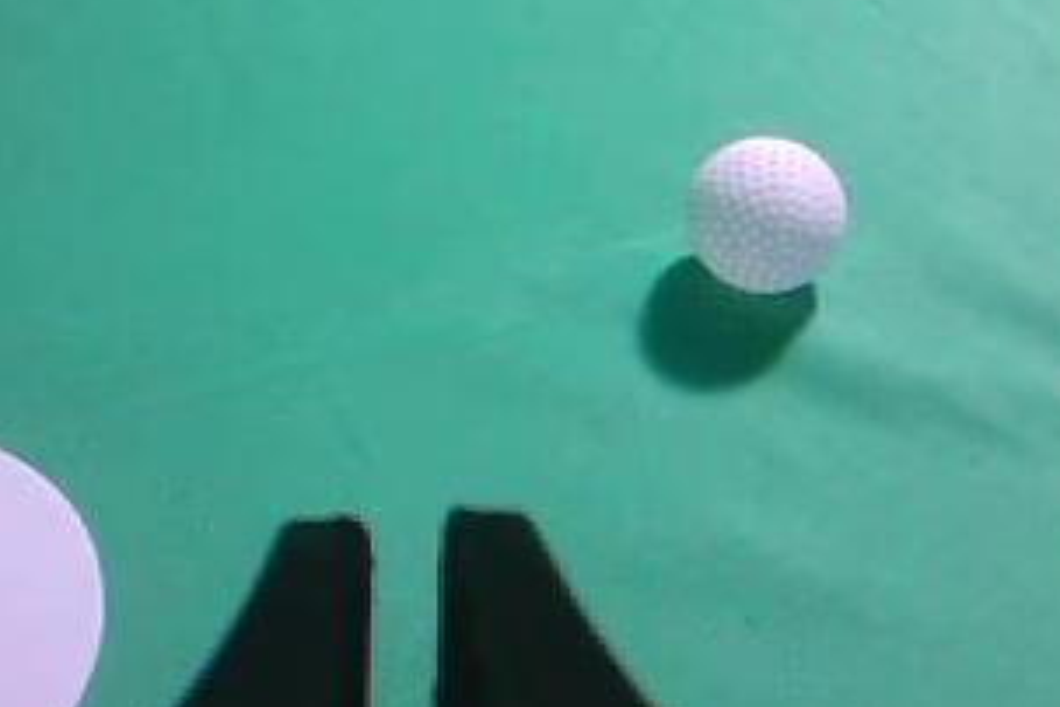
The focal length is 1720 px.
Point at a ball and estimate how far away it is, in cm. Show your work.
Position in the image: (767, 197)
Edges: (690, 215), (848, 215)
Span in pixels = 848 - 690 = 158 px
True span ≈ 3.8 cm
Depth = focal length · true span / span in pixels = 1720 · 3.8 / 158 = 41.4 cm
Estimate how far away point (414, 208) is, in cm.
49.0
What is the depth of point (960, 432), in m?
0.408
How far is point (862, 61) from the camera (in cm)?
51.6
